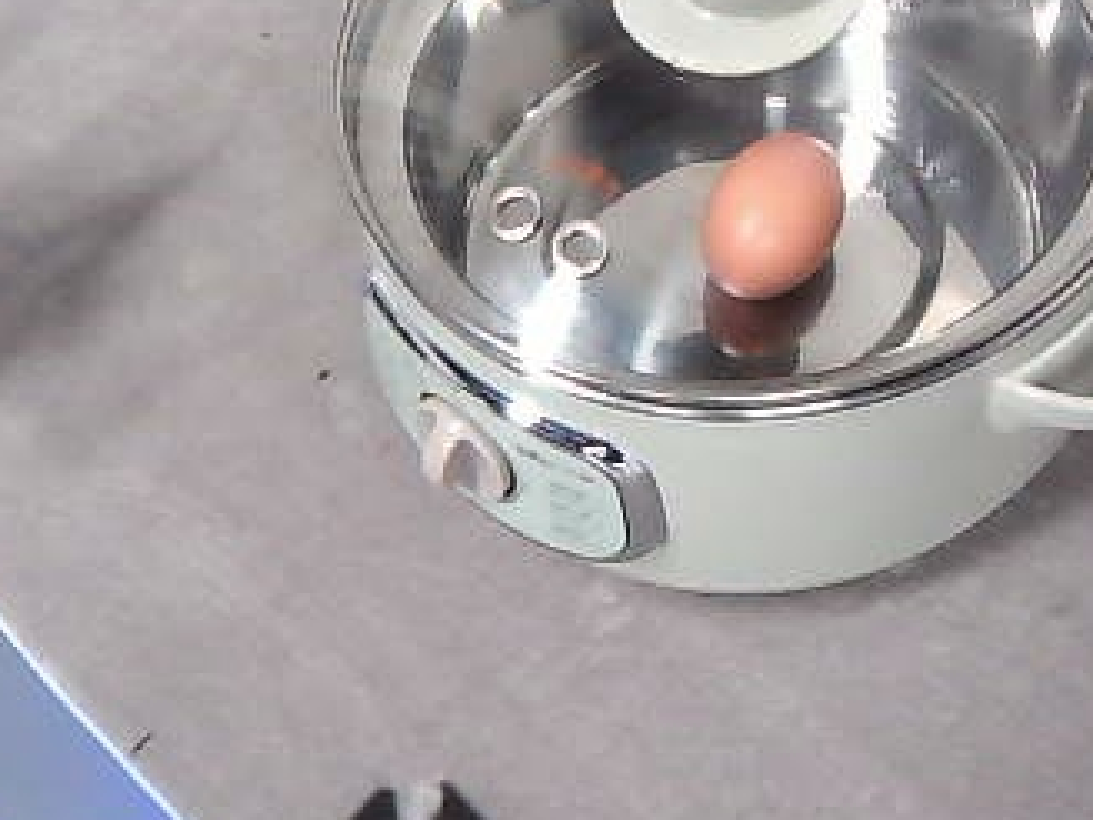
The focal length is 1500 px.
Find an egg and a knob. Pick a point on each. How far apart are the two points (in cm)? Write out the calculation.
Egg: pixel (778, 198), depth ≈ 47.9 cm
Knob: pixel (461, 458), depth ≈ 45.4 cm
Difference across the image ≈ 13.2 cm
Depth difference = 47.9 − 45.4 = 2.5 cm
Straight-line distance = √(difference across the image² + depth difference²) = √(13.2² + 2.5²) = 13.4 cm
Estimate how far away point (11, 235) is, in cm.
64.2
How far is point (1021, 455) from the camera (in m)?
0.446
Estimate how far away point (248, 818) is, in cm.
51.1
